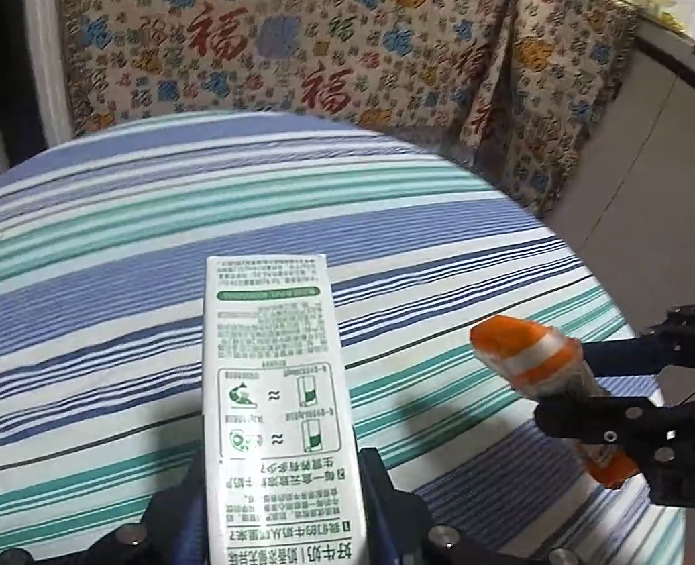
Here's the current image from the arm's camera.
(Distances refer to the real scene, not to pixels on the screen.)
Going straight from the point at (509, 286) to the point at (186, 322) covers 25 centimeters.
The estimated depth of the point at (122, 212) from the camera is 28 centimeters.
Of the point at (588, 459) and the point at (536, 242), the one in front from the camera's view is the point at (588, 459).
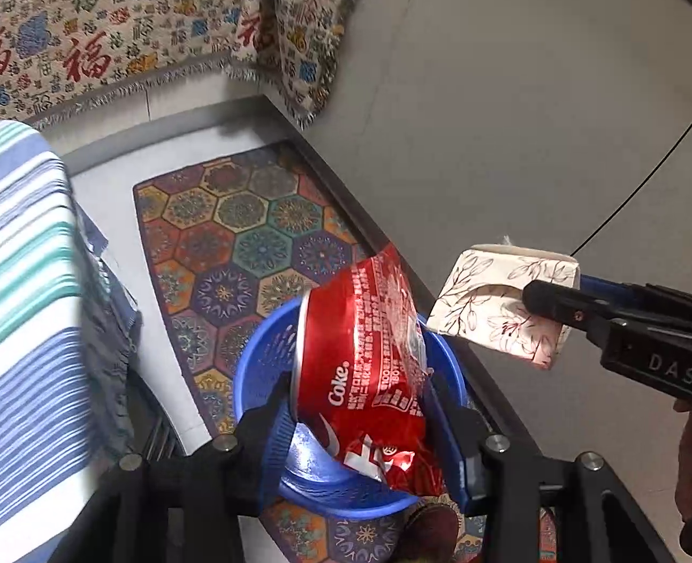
Going straight from the point at (562, 176) to the point at (141, 277) covers 73 centimeters.
The estimated depth of the point at (562, 176) from the camera is 30 centimeters.
Of the point at (103, 272) and the point at (273, 429), the one in front from the camera's view is the point at (273, 429).
